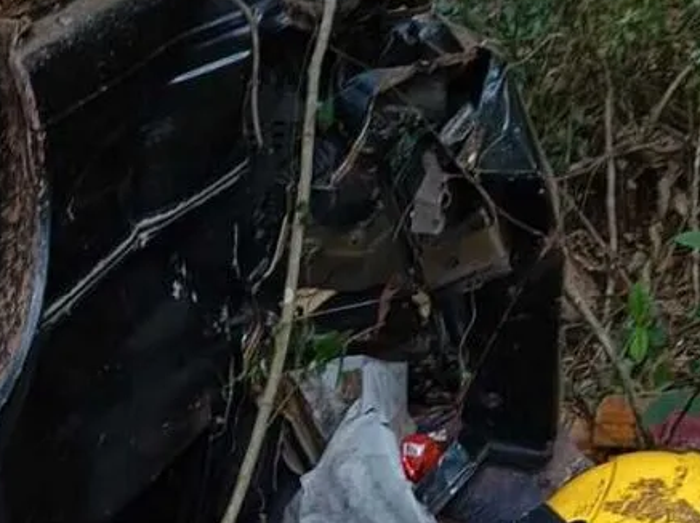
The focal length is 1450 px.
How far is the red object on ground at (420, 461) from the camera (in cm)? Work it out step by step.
Edges: (415, 432), (415, 484)
True size ≈ 11.5 cm
Size in the image = 484 - 432 = 52 px
Distance = focal length × true size / size in the image = 1450 × 11.5 / 52 = 320.7 cm
